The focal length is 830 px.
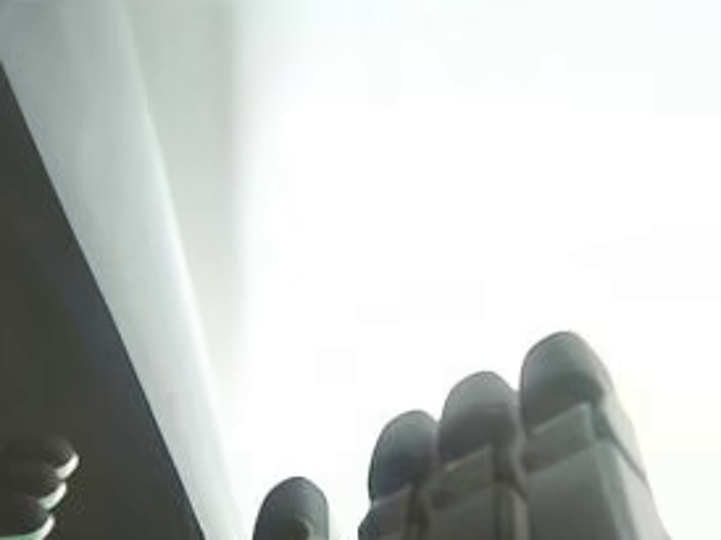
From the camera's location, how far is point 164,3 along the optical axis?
16.90 inches

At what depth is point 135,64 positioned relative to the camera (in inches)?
17.64

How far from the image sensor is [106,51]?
444 mm

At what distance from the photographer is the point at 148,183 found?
46.8 centimetres

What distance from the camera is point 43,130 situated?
1.495ft

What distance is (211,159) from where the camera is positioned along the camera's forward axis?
449mm

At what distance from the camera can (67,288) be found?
476mm

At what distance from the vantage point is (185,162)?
0.458 m
